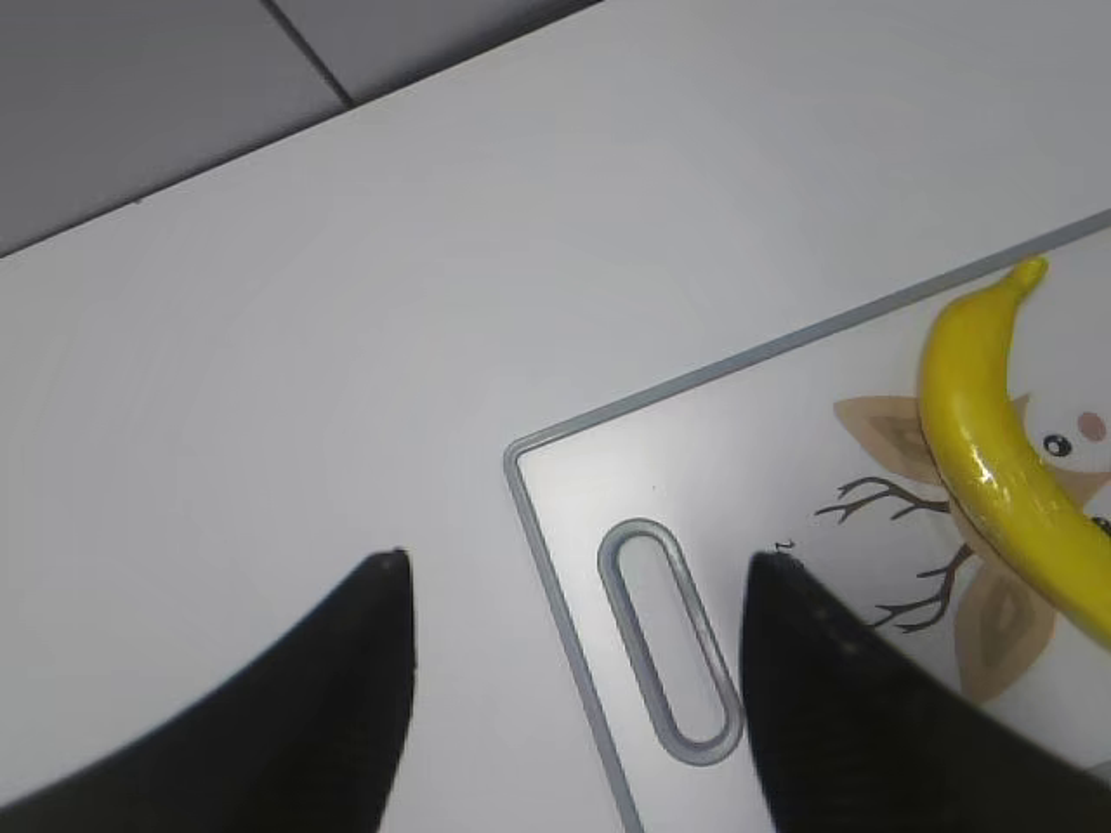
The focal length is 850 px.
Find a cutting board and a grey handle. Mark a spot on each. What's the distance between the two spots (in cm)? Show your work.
Cutting board: at (785, 446), depth ≈ 39.5 cm
Grey handle: at (700, 754), depth ≈ 37.7 cm
Gap in the image plane ≈ 14.0 cm
Depth gap = 39.5 − 37.7 = 1.8 cm
Straight-line distance = √(gap in the image plane² + depth gap²) = √(14.0² + 1.8²) = 14.1 cm
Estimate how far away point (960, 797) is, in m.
0.064
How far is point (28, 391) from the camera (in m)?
0.461
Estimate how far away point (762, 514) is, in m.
0.391
